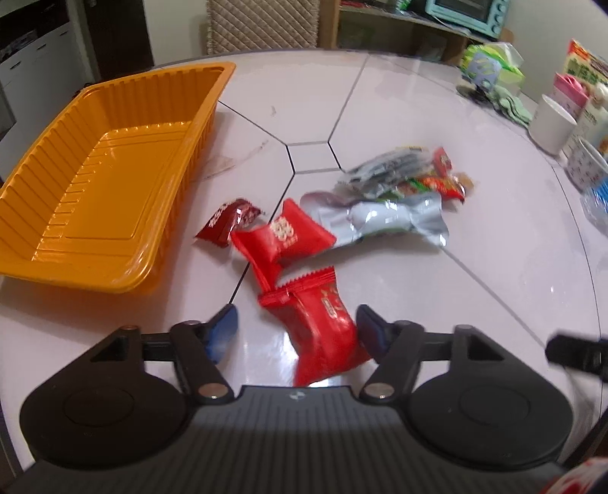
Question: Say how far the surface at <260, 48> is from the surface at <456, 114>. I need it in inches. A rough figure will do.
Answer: Approximately 35 in.

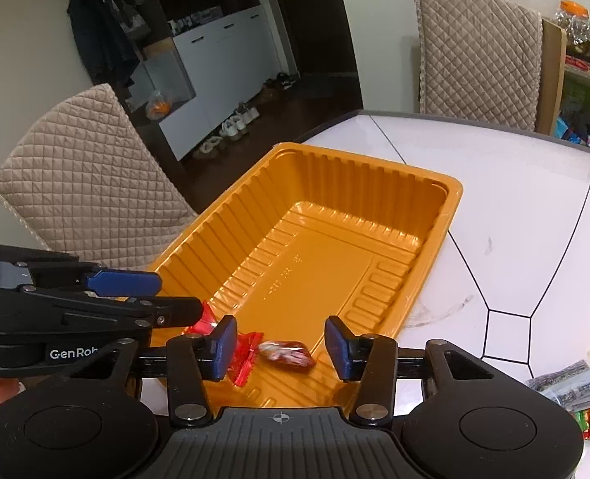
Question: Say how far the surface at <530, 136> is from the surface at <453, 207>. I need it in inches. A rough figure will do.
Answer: Approximately 13 in.

